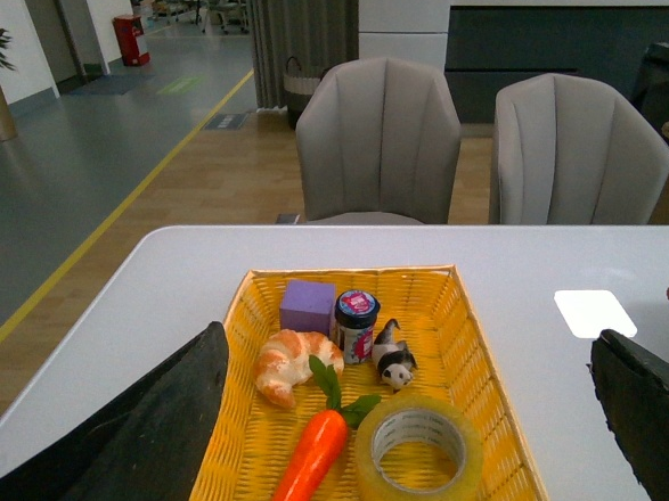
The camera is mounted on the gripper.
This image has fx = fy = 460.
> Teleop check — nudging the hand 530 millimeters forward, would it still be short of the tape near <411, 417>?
no
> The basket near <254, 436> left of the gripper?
yes
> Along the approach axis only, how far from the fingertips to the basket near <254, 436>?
8.6 inches
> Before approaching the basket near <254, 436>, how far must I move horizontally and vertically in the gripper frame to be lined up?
4.6 inches left and 12.6 inches down
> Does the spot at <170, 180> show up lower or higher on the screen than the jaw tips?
higher
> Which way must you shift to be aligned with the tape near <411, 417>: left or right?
right
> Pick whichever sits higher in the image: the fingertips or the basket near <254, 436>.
the fingertips
